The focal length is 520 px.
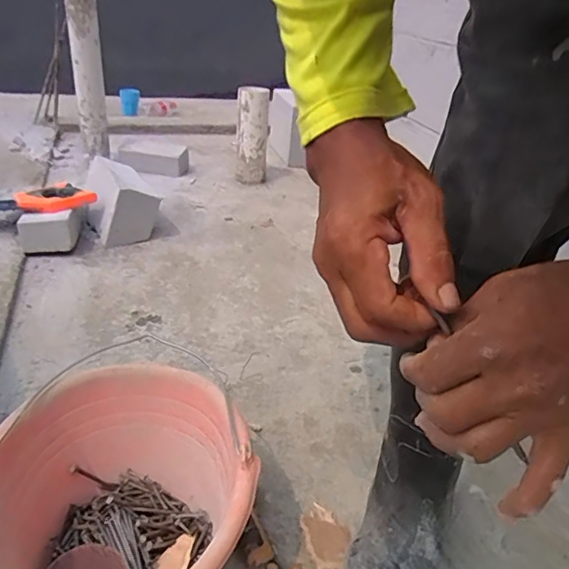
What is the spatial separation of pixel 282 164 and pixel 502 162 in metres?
1.51

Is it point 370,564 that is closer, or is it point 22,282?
point 370,564

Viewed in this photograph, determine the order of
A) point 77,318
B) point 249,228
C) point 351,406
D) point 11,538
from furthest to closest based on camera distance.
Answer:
point 249,228 > point 77,318 > point 351,406 > point 11,538

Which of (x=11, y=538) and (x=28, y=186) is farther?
(x=28, y=186)

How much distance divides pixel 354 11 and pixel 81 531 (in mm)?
510

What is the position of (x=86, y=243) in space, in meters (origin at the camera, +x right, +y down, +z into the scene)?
(-0.438, -0.090, 1.133)

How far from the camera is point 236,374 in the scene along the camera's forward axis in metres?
0.81

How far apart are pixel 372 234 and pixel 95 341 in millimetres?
703

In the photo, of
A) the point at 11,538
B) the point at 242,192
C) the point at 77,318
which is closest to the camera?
the point at 11,538

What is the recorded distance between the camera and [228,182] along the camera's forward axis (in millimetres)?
1566

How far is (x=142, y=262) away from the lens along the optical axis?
3.569 feet

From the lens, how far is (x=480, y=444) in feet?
0.89

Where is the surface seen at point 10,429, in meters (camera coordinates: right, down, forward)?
(-0.236, 0.125, 0.438)

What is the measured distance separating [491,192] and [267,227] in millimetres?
1009

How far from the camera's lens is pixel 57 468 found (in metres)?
0.50

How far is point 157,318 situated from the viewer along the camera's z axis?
0.92 m

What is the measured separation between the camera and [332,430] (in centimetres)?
69.7

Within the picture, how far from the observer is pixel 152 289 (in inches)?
39.50

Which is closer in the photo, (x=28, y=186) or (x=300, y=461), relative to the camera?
(x=300, y=461)

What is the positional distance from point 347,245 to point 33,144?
1637mm

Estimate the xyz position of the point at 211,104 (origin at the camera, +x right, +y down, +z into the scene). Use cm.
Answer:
(-33.0, -81.8, 235.2)

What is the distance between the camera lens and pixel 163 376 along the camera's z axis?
536mm

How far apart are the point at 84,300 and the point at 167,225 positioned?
350mm
